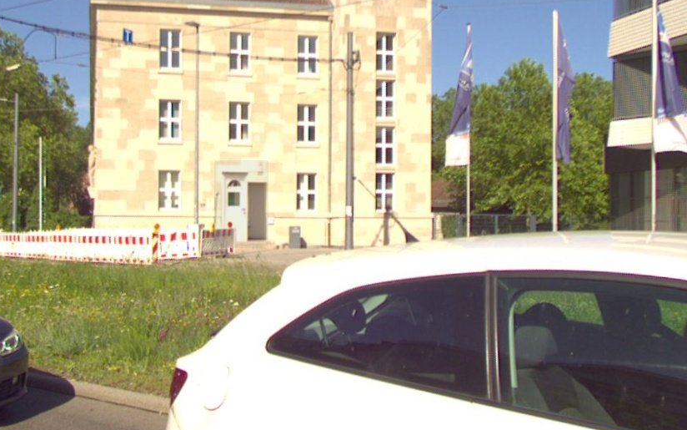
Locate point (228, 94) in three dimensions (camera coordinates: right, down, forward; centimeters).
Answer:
(-601, -599, 4229)

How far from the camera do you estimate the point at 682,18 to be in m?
33.0

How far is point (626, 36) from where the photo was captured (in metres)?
35.9

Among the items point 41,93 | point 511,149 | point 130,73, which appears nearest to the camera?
point 130,73

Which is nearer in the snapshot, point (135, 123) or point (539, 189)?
point (135, 123)

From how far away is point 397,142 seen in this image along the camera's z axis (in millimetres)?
43402

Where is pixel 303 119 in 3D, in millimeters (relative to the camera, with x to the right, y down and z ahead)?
(-2182, -4829, 43662)

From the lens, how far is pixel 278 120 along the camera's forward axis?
43049 millimetres

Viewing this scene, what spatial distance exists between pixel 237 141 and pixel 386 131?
776 centimetres

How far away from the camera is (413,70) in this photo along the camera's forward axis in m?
43.7

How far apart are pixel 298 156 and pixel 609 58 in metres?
15.3

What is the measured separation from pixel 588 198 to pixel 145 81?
38260 millimetres

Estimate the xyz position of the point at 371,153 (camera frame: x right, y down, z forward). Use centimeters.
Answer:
(129, -308, 4296)

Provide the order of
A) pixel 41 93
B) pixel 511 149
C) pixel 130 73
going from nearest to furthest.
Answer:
1. pixel 130 73
2. pixel 41 93
3. pixel 511 149

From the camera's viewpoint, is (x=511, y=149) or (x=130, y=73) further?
(x=511, y=149)

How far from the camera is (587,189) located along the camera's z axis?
67.4m

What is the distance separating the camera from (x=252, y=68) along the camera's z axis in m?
42.7

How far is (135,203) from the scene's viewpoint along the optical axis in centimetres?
4074

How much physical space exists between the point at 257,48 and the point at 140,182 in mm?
9073

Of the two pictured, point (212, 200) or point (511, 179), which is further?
point (511, 179)

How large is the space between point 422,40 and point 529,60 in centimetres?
3021

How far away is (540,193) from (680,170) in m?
28.8

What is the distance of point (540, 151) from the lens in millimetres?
66253
